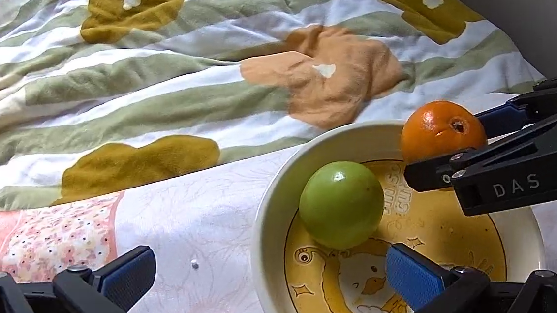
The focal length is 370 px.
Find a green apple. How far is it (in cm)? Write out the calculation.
Location: (341, 204)
Edges: (306, 230), (378, 180)
Size in the image = sqrt((378 - 306)^2 + (230 - 180)^2) = 88 px
Actual size: about 5.3 cm
Distance from the camera = focal length * actual size / size in the image = 370 * 5.3 / 88 = 22.3 cm
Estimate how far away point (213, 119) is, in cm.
56.2
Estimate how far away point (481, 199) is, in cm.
13.5
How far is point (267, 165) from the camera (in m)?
0.308
